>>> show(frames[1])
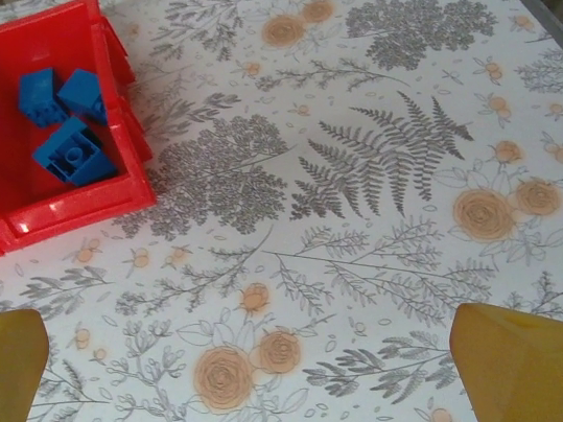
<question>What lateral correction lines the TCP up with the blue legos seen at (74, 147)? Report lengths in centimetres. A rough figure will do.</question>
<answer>13 centimeters to the left</answer>
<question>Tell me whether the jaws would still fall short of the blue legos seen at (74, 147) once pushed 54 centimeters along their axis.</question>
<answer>no</answer>
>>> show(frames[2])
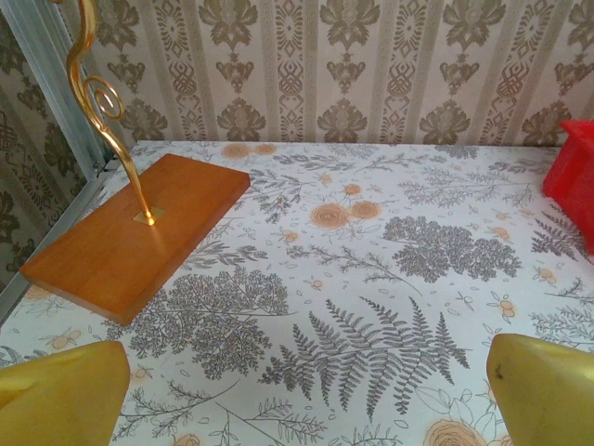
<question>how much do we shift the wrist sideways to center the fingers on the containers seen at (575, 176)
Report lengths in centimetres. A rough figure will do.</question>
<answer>29 centimeters to the right</answer>
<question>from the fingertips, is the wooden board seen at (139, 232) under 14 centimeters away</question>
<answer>no</answer>
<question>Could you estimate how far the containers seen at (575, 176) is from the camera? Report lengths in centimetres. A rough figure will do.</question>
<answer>approximately 38 centimeters</answer>
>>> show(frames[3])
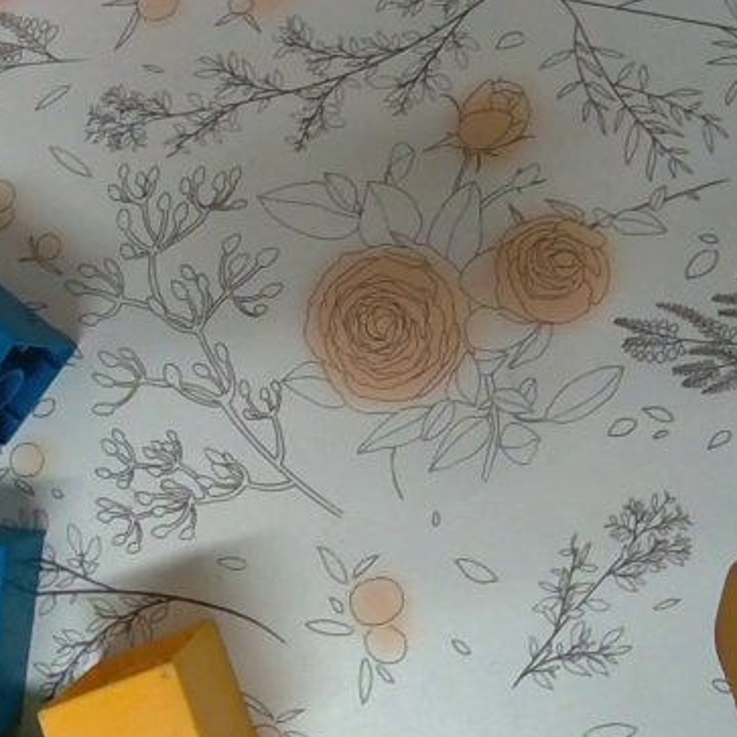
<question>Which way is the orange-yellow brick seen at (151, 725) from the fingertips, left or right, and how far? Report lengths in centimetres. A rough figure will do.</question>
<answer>3 centimeters to the left</answer>
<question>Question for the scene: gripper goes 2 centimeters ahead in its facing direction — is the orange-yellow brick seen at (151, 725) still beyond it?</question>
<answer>yes</answer>
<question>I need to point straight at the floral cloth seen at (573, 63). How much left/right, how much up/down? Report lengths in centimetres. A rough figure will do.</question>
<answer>6 centimeters to the right and 4 centimeters up</answer>
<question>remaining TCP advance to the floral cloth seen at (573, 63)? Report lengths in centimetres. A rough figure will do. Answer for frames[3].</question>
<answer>approximately 13 centimeters</answer>
